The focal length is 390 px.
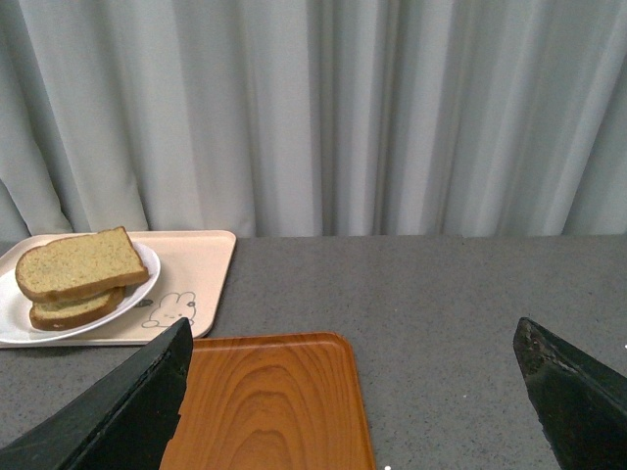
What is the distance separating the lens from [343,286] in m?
0.587

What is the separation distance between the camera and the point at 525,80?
584 millimetres

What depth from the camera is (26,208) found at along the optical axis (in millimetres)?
655

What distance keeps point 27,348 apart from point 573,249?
33.07 inches

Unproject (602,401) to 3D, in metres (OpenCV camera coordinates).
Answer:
(0.054, 0.030, 0.072)

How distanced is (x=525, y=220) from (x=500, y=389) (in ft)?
1.385

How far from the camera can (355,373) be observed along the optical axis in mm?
432

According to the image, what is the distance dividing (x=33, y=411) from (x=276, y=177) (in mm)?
454

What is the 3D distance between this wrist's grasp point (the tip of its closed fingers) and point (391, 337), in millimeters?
414

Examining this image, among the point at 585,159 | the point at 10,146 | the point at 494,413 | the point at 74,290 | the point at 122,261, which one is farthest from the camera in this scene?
the point at 585,159

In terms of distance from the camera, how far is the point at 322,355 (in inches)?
18.16

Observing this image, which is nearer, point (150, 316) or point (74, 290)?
point (74, 290)

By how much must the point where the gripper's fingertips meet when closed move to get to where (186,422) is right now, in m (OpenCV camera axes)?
(-0.136, 0.161, 0.288)

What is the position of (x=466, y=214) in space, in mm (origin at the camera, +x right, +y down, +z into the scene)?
(285, -46, 727)

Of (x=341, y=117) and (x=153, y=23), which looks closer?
(x=153, y=23)

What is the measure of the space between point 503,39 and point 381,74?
0.185 metres

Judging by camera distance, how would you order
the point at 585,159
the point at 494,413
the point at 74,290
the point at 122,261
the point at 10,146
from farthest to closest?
the point at 585,159
the point at 10,146
the point at 122,261
the point at 74,290
the point at 494,413

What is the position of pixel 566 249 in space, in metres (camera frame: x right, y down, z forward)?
(0.440, 0.017, 0.674)

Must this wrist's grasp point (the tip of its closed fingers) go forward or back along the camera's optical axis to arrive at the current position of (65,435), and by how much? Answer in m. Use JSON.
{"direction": "back", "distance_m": 0.038}

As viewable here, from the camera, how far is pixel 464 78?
2.029 ft

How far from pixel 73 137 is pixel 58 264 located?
21.0 cm

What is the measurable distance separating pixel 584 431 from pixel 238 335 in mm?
457

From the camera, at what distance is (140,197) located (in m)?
0.688

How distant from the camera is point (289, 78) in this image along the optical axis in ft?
1.903

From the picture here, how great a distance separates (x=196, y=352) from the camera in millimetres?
469

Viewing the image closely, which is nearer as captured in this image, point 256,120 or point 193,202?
point 256,120

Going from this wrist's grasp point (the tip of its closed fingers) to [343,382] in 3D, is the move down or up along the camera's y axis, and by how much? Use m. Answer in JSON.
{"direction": "down", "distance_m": 0.135}
